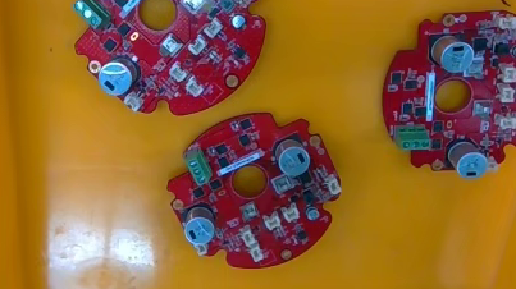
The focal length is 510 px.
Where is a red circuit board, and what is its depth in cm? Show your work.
Pixel: (494, 110)
Edge pixels: (454, 13), (454, 143)
Apparent size = 143 - 13 = 130 px
Real size ~ 7.3 cm
Depth = focal length * real size / apparent size = 510 * 7.3 / 130 = 28.6 cm
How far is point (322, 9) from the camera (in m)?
0.257
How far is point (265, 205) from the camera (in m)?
0.281
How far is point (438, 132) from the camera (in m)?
0.277
